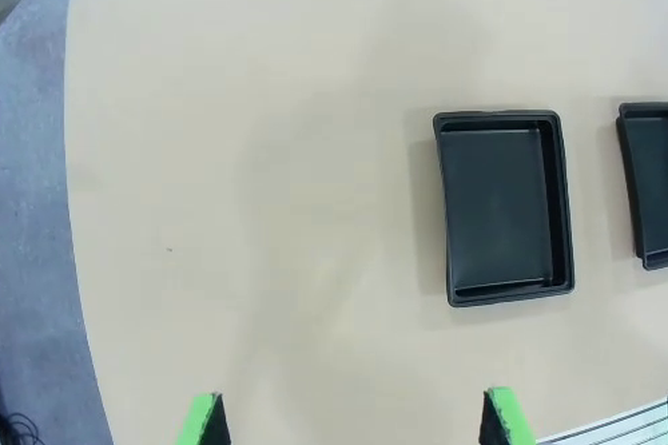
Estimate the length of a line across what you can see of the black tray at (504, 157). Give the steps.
Physical size ≈ 19.0 cm
Opposite edges: (497, 112), (511, 300)
Size in the image = √((511 - 497)² + (300 - 112)²) = 189 px
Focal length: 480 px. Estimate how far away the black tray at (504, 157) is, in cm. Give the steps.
Depth = focal length · physical size / size in the image = 480 · 19.0 / 189 = 48.3 cm
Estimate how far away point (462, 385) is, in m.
0.494
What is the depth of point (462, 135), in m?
0.481
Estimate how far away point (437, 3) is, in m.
0.473
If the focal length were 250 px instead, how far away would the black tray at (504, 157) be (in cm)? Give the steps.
Depth = focal length · physical size / size in the image = 250 · 19.0 / 189 = 25.1 cm
